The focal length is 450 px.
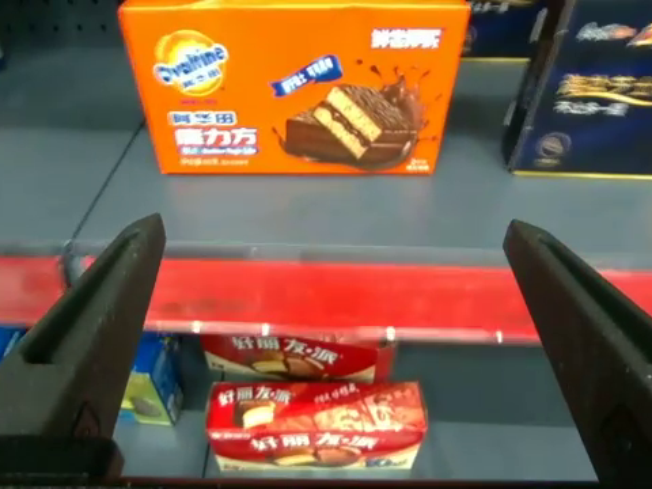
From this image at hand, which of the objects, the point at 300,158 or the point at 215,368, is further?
the point at 215,368

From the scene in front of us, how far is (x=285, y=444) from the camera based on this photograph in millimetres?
487

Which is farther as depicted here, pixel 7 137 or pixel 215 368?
pixel 215 368

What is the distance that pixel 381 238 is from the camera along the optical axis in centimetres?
24.2

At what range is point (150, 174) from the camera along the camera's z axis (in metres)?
0.285

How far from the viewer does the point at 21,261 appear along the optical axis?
234 millimetres

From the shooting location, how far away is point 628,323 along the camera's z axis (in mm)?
87

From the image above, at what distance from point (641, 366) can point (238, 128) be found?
0.229m

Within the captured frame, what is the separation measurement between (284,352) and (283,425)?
0.108 meters

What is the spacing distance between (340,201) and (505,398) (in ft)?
1.537

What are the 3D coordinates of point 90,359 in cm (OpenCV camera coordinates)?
(-4.1, 2.0, 7.6)

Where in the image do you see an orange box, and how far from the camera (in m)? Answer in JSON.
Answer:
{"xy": [294, 83], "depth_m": 0.242}

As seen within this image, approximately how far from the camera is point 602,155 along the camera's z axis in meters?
0.275

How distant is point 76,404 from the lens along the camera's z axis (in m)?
0.070

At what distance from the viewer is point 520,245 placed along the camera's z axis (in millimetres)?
117

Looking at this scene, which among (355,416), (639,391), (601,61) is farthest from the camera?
(355,416)

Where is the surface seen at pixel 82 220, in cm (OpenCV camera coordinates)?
(-14.3, -1.4, 25.5)

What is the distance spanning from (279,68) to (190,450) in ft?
1.616
